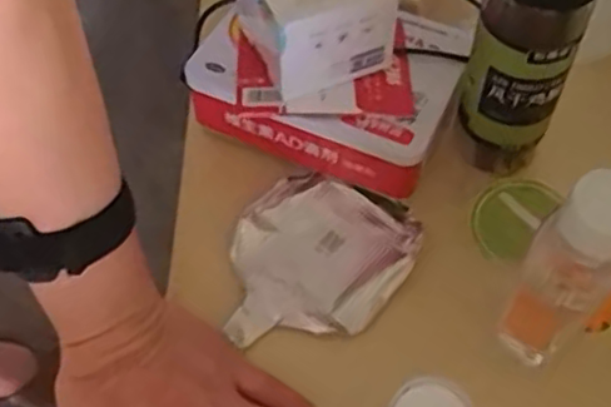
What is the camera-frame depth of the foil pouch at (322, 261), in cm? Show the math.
Edge pixels: (230, 249), (419, 249)
Real size parallel to the image plane ≈ 10.6 cm
Apparent size = 419 − 230 = 189 px
Focal length ≈ 790 px
Distance from the camera = focal length × real size / apparent size = 790 × 10.6 / 189 = 44.3 cm
